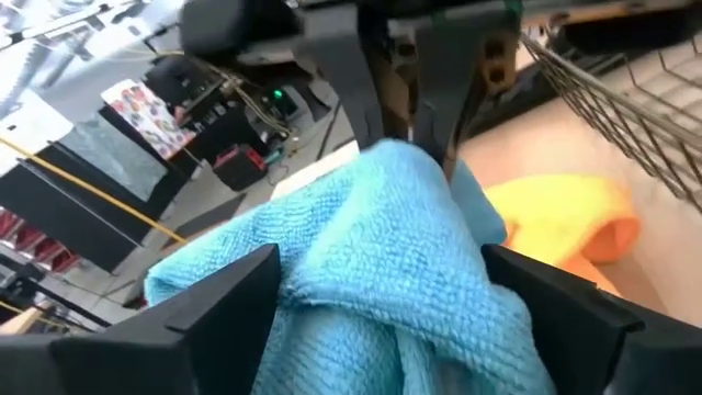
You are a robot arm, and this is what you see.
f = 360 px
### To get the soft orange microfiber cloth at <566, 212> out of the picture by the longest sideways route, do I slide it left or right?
left

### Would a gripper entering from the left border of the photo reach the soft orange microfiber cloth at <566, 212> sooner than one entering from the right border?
no

